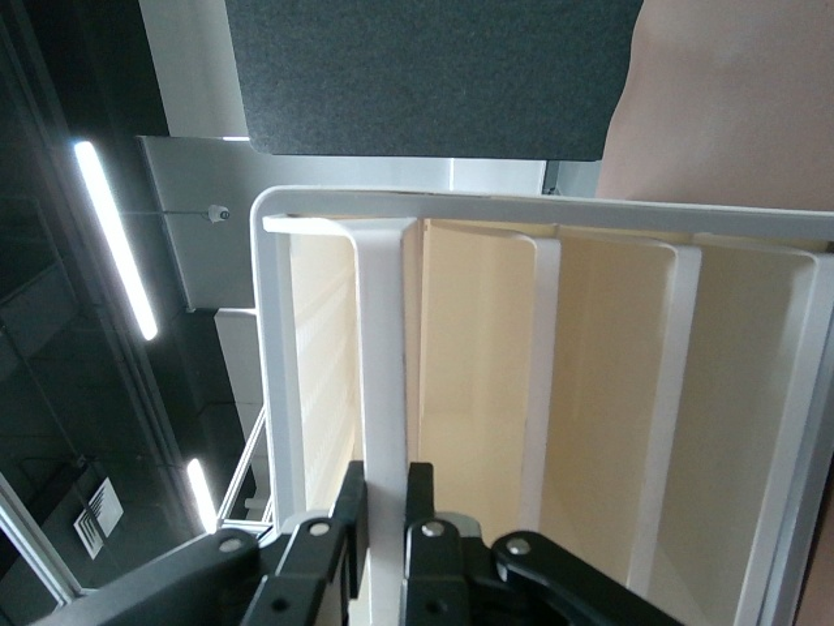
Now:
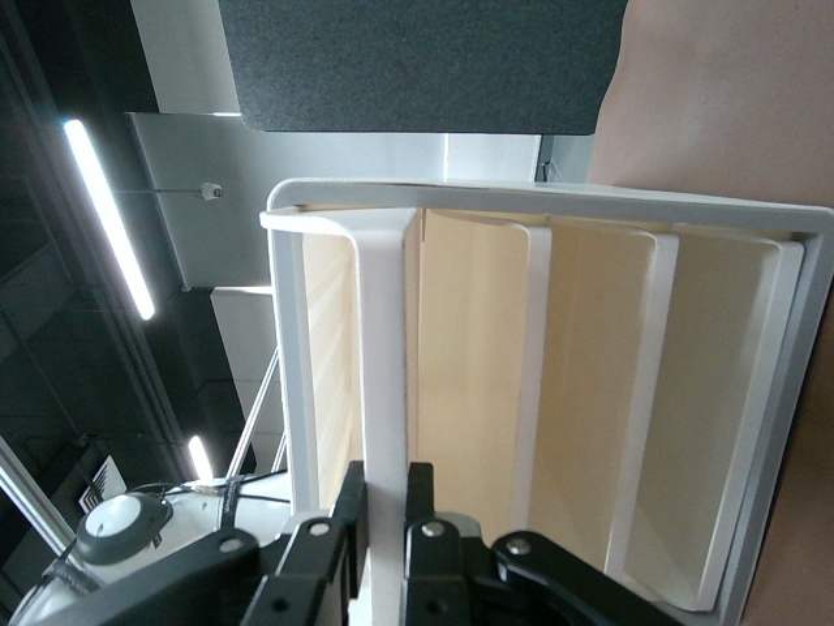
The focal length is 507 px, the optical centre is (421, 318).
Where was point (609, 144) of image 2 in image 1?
[619, 161]
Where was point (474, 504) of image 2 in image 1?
hidden
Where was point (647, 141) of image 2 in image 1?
[659, 155]
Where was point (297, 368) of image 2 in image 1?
[283, 385]
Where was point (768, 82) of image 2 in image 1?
[795, 85]
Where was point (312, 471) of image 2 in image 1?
[297, 500]
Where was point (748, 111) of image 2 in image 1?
[773, 117]
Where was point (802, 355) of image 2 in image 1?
out of view
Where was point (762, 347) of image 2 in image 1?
[799, 368]
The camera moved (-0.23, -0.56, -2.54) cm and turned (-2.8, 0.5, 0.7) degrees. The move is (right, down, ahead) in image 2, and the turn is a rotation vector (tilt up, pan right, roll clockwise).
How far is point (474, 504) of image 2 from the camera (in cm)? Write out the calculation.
Same point in image 1: hidden, so can't triangulate
Depth ≈ 30.3 cm
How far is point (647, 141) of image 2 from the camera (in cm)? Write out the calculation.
Same point in image 1: (659, 155)
Lens distortion: small
With the camera's turn undone = (659, 155) rotated by (2.8, -0.5, -0.7) degrees = (655, 125)
Shift in y = 125 − 141 = -16 px
Pixels from centre = 125 − 318 = -193 px
Depth = (focal length × move down − pixels from centre × move ahead) ÷ shift = (507 × (-0.56) − (-193) × (-2.54)) ÷ (-16) = (-283.92 − 490.22) ÷ (-16) = -774.14 ÷ (-16) = 48.4 cm
